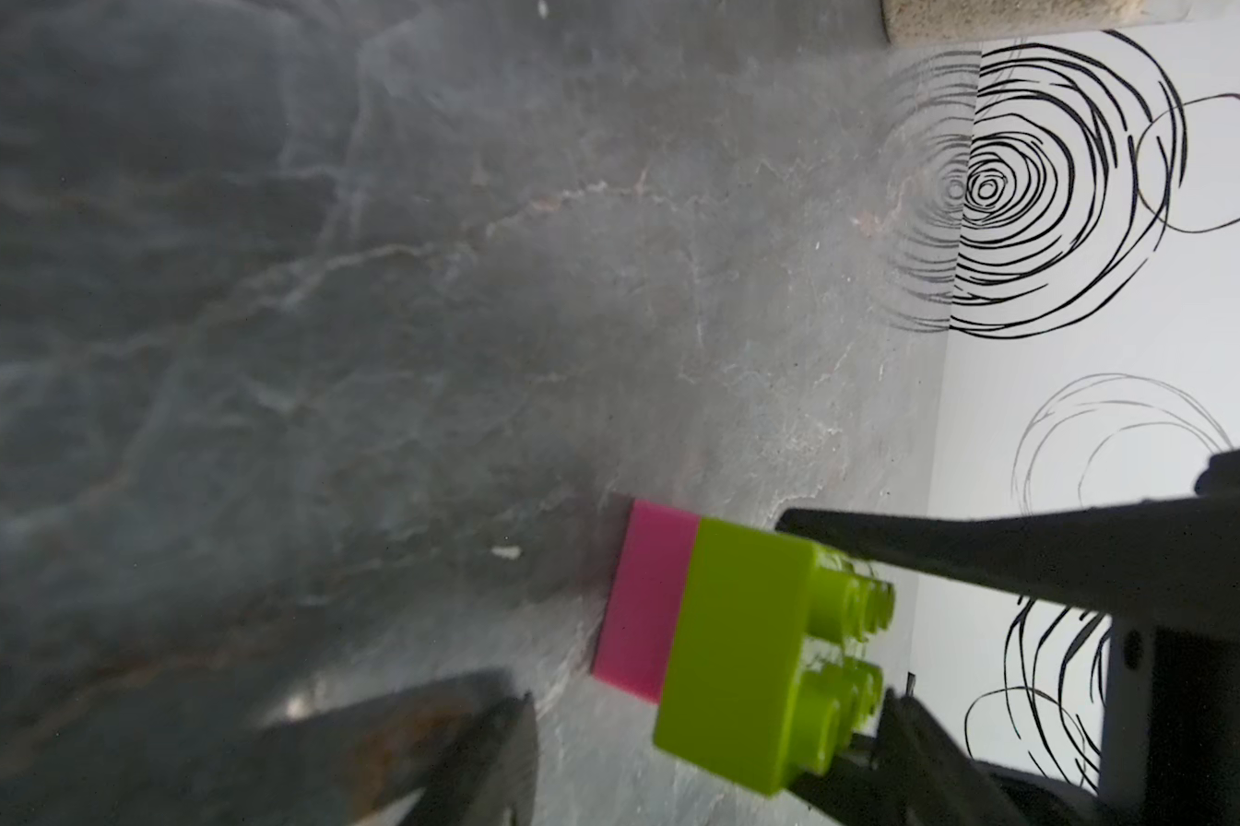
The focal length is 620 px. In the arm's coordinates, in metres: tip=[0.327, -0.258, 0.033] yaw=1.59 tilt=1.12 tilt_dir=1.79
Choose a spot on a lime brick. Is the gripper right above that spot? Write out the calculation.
Lime brick: at (742, 654)
Going straight down, the gripper lands at: (564, 665)
Error right in the picture ≈ -0.002 m
Error up in the picture ≈ 0.016 m
Picture right, in the arm's axes = (cos(yaw), sin(yaw)) = (cos(1.59), sin(1.59)) = (-0.019, 1.000)
Picture up, in the arm's axes = (-sin(yaw), cos(yaw)) = (-1.000, -0.019)
Move = error right * picture right + error up * picture up = -0.002 * (-0.019, 1.000) + 0.016 * (-1.000, -0.019) = (-0.016, -0.002) m
Target = tip + move = (0.327, -0.258) + (-0.016, -0.002) = (0.311, -0.260) m
Distance to move = sqrt((-0.016)^2 + (-0.002)^2) = 0.016 m
Lined up (within 0.02 m)? 0.016 < 0.02, so yes
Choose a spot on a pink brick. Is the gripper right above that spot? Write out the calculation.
Pink brick: at (648, 607)
Going straight down, the gripper lands at: (564, 665)
Error right in the picture ≈ 0.014 m
Error up in the picture ≈ 0.005 m
Picture right, in the arm's axes = (cos(yaw), sin(yaw)) = (cos(1.59), sin(1.59)) = (-0.019, 1.000)
Picture up, in the arm's axes = (-sin(yaw), cos(yaw)) = (-1.000, -0.019)
Move = error right * picture right + error up * picture up = 0.014 * (-0.019, 1.000) + 0.005 * (-1.000, -0.019) = (-0.005, 0.014) m
Target = tip + move = (0.327, -0.258) + (-0.005, 0.014) = (0.322, -0.244) m
Distance to move = sqrt((-0.005)^2 + 0.014^2) = 0.015 m
Lined up (within 0.02 m)? 0.015 < 0.02, so yes
